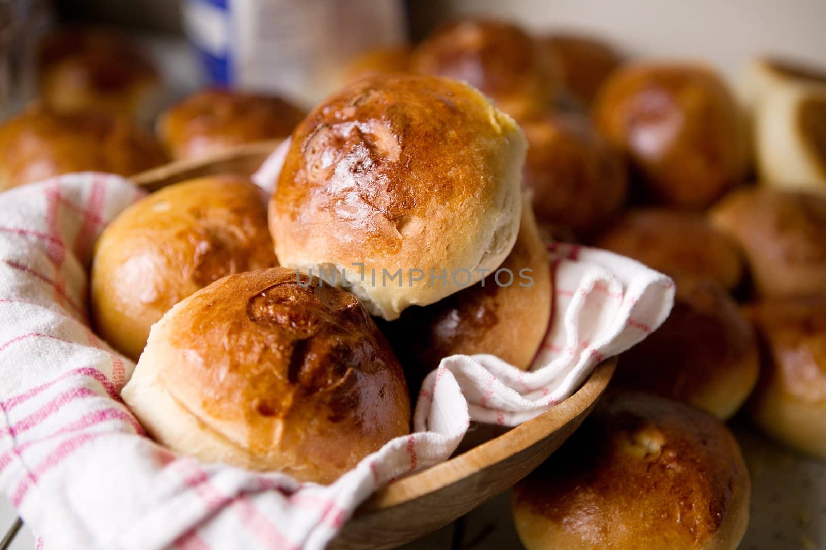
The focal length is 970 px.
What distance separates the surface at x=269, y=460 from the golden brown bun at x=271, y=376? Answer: 1 inch
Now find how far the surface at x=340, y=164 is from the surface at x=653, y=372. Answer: 7 inches
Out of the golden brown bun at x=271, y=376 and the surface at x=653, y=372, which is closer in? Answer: The golden brown bun at x=271, y=376
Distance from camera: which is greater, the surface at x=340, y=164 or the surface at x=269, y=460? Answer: The surface at x=340, y=164
